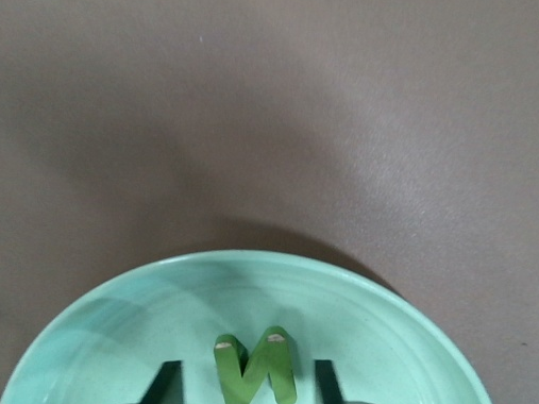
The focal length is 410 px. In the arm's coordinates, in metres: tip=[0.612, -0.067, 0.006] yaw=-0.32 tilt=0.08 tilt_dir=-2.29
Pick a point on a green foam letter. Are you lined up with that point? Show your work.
Green foam letter: pixel (242, 374)
Where the gripper would land: (247, 379)
Offset right in the picture: about -0.002 m
Offset up in the picture: about 0.002 m
Picture right, in the arm's axes = (cos(yaw), sin(yaw)) = (cos(-0.32), sin(-0.32)) = (0.949, -0.315)
Picture up, in the arm's axes = (-sin(yaw), cos(yaw)) = (0.315, 0.949)
Move = offset right * picture right + offset up * picture up = -0.002 * (0.949, -0.315) + 0.002 * (0.315, 0.949) = (-0.001, 0.003) m
Target = tip + move = (0.612, -0.067) + (-0.001, 0.003) = (0.611, -0.064) m
Distance to move = sqrt((-0.001)^2 + 0.003^2) = 0.003 m
Lined up (within 0.02 m)? 0.003 < 0.02, so yes
